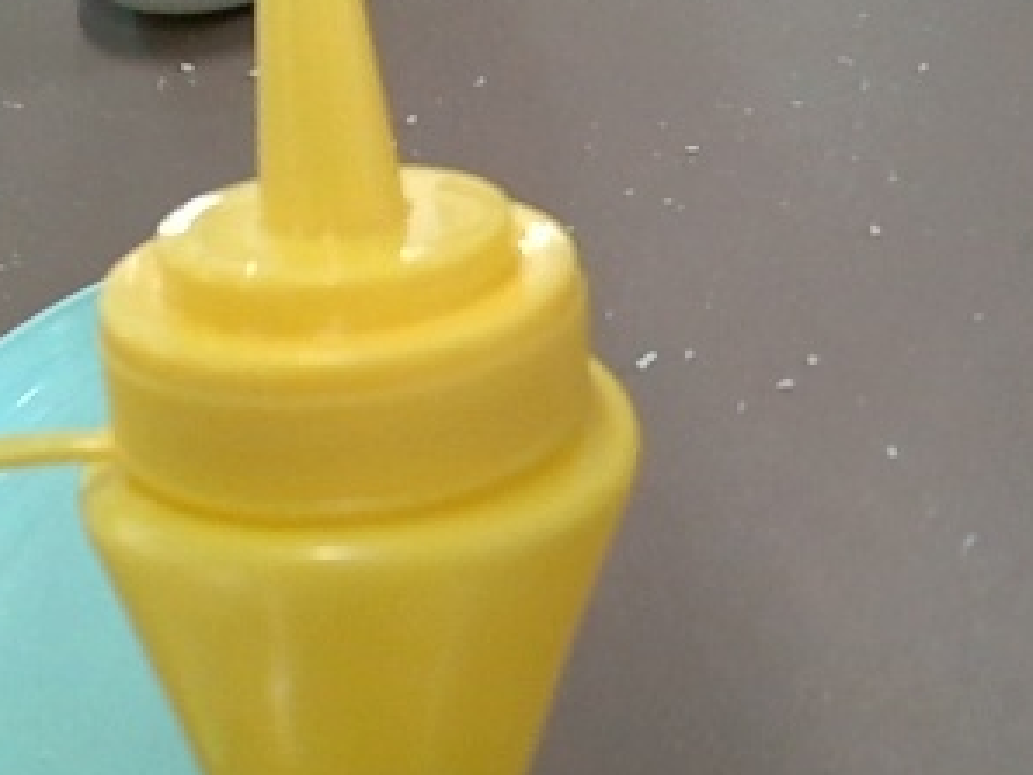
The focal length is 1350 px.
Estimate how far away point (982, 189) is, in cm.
35.9
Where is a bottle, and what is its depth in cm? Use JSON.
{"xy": [353, 519], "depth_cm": 9.1}
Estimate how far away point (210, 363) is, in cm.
9.1
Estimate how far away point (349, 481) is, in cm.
9.1
